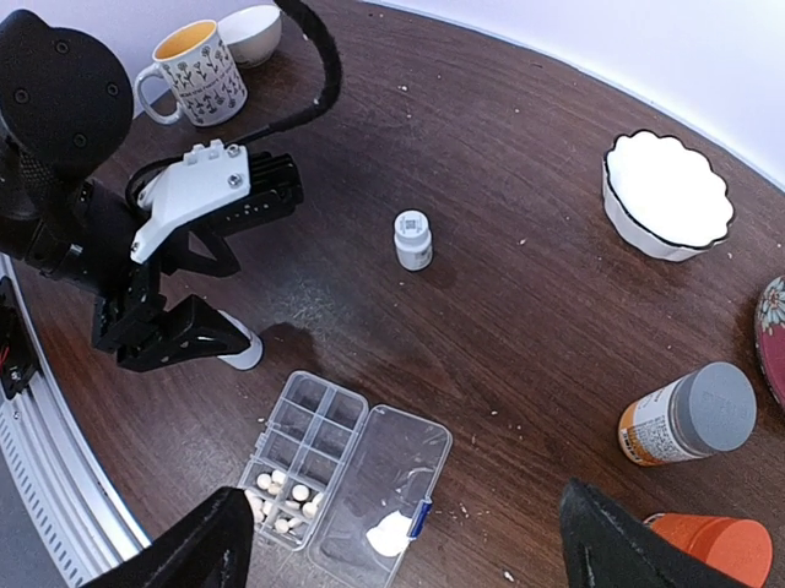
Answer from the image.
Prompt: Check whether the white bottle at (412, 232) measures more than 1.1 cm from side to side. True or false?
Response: true

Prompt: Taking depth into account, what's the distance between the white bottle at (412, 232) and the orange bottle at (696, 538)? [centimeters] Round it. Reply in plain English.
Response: Approximately 28 cm.

